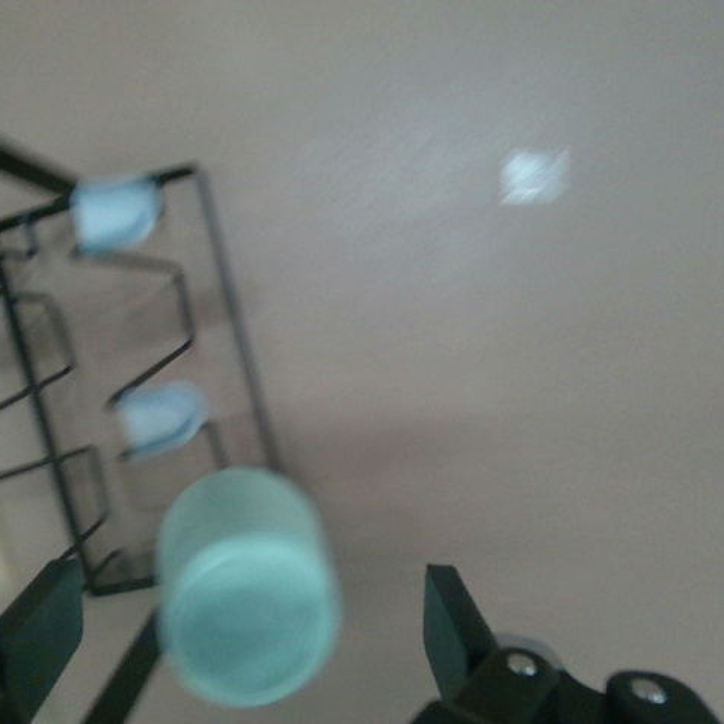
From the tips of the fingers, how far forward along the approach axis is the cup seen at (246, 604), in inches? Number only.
1.1

